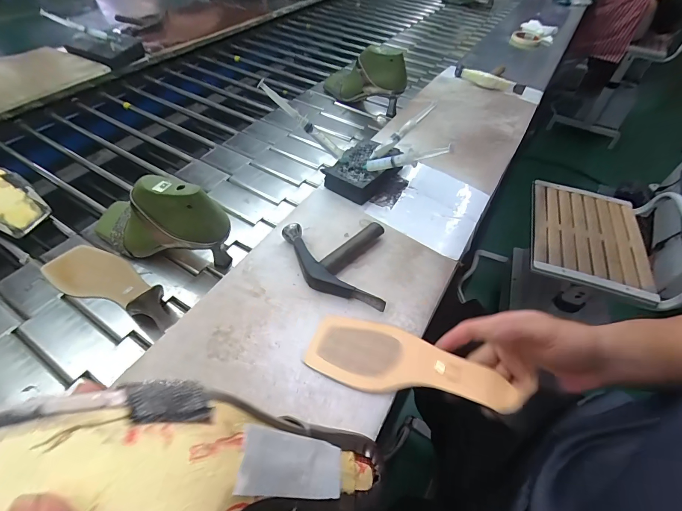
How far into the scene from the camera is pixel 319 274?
41.4 centimetres

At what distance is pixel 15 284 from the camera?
0.474 m

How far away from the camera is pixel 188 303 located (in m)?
0.469

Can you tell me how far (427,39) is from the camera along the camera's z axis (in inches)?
46.45

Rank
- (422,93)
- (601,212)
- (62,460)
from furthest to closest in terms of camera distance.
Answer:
(601,212) > (422,93) > (62,460)

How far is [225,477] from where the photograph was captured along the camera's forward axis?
160 mm

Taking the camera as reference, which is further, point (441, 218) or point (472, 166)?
point (472, 166)

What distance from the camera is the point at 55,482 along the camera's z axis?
13.4 cm

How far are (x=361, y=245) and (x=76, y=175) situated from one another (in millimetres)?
870

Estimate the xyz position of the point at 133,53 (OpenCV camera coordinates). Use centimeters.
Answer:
(-53.4, -52.2, 86.2)

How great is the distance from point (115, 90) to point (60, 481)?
40.39 inches

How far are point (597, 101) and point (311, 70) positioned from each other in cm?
190.4

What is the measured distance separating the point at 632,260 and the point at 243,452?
3.430 ft

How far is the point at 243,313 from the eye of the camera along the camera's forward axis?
39.7 centimetres

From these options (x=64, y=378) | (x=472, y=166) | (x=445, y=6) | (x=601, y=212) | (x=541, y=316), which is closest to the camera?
(x=541, y=316)

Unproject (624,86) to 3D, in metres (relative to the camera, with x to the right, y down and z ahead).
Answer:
(1.631, -0.972, 1.925)

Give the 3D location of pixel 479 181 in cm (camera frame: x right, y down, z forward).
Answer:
(24.2, -13.0, 58.7)

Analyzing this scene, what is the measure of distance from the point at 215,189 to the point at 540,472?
2.035 feet

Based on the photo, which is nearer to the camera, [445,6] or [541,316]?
[541,316]

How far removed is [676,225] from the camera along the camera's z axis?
138.7cm

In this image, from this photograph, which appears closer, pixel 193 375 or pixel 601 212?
pixel 193 375

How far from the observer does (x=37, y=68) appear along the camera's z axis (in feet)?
2.687

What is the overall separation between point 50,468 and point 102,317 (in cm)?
37.3
